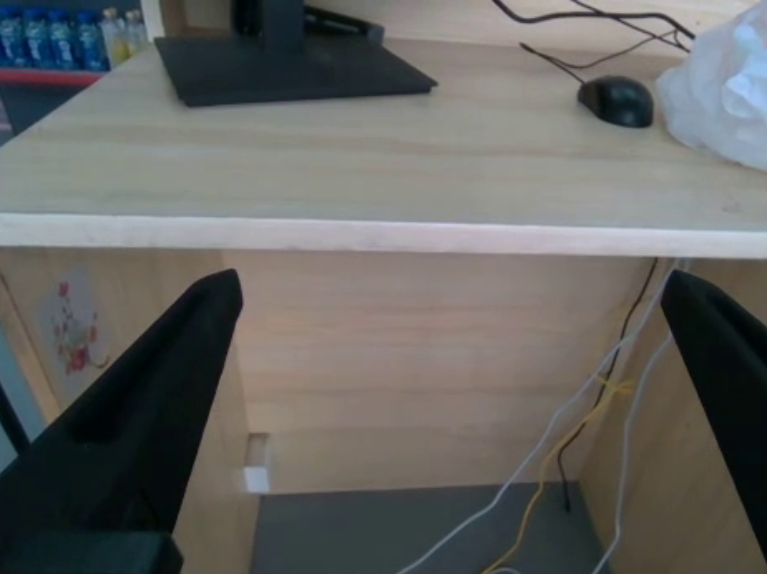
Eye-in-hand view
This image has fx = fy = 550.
### How broad is the black mouse at pixel (618, 98) in inches? Tell me briefly.
The width across the black mouse at pixel (618, 98) works out to 2.5 inches.

### Give me the range from the camera to the black mouse at pixel (618, 98). In inches, please. Tell me briefly.
Along the camera's viewing axis, the black mouse at pixel (618, 98) is 18.7 inches out.

